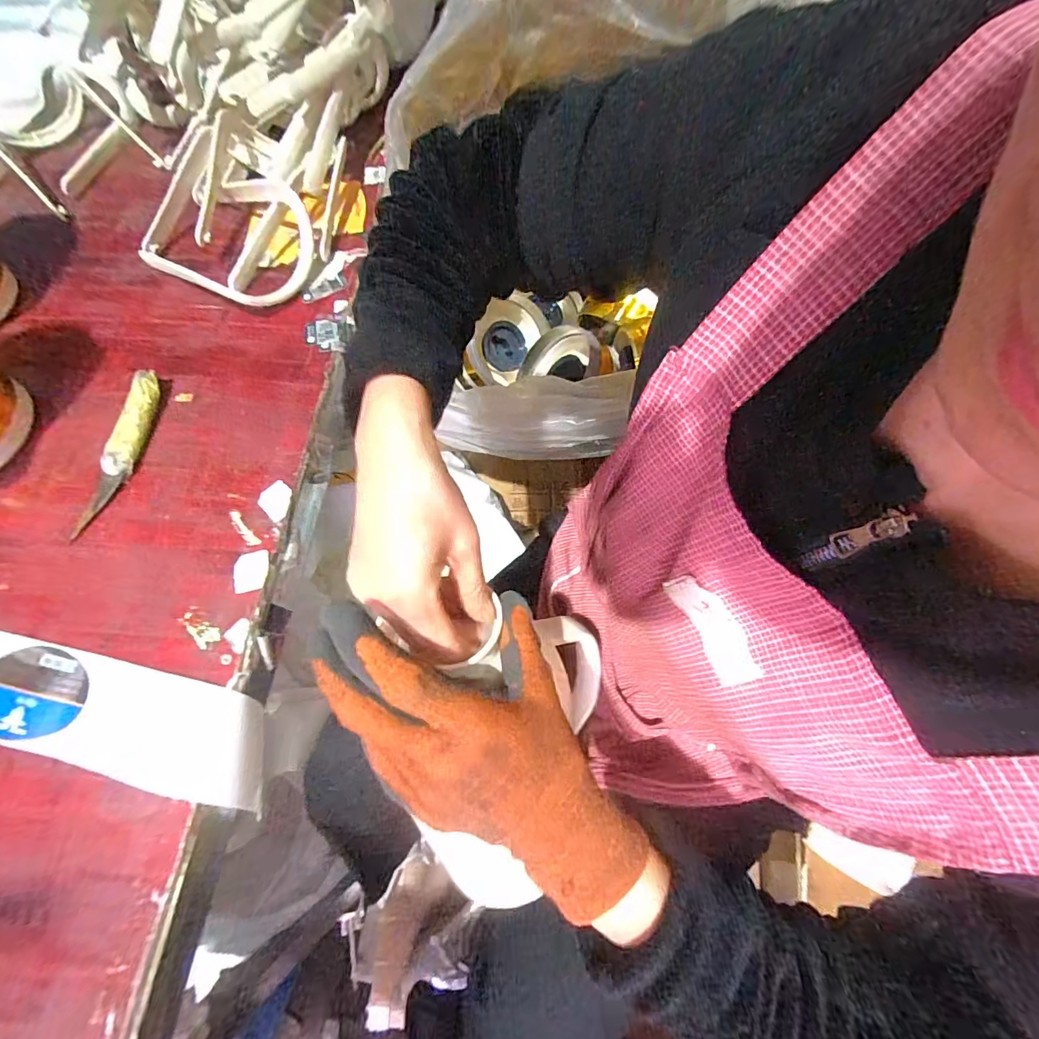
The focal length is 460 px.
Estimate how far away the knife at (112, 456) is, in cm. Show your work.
Edge pixels: (149, 370), (78, 538)
Physical span across the view ~ 16.9 cm
Apparent span = sqrt((149 - 78)**2 + (538 - 370)**2) = 182 px
Distance from the camera = focal length * physical span / apparent span = 460 * 16.9 / 182 = 42.7 cm
